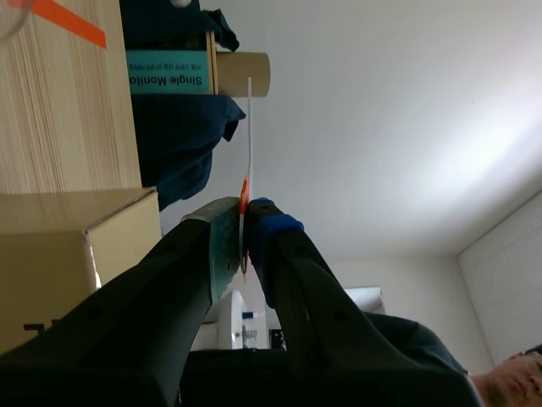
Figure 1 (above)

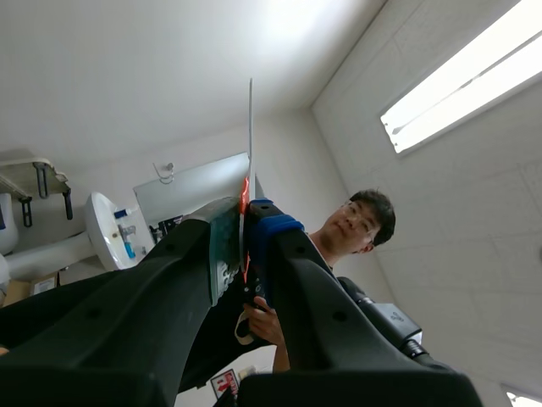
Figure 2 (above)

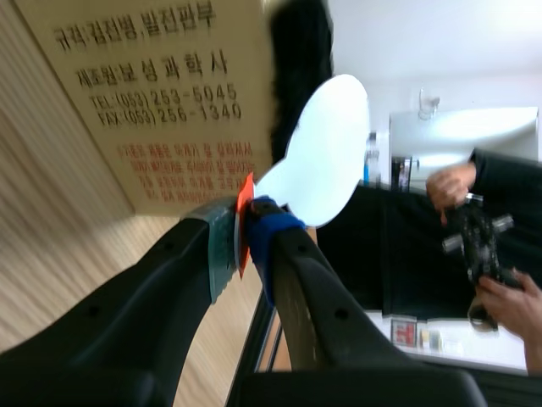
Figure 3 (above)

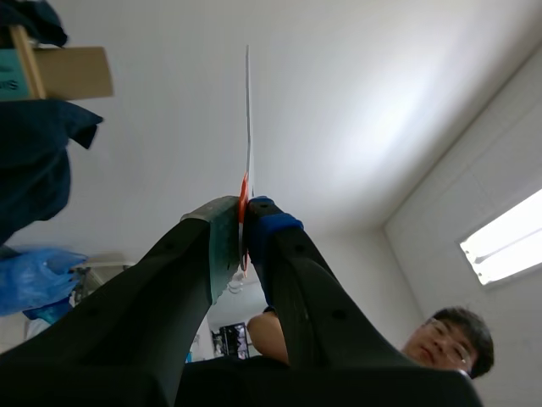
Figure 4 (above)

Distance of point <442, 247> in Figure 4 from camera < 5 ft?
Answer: No
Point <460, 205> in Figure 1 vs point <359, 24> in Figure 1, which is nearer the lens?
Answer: point <359, 24> in Figure 1
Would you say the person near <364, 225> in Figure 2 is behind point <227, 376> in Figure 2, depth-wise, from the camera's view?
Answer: No
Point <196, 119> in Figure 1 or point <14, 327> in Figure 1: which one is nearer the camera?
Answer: point <14, 327> in Figure 1
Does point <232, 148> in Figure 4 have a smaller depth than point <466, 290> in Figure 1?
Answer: Yes
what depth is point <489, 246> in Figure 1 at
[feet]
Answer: 6.7
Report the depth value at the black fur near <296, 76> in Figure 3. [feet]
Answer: 0.4
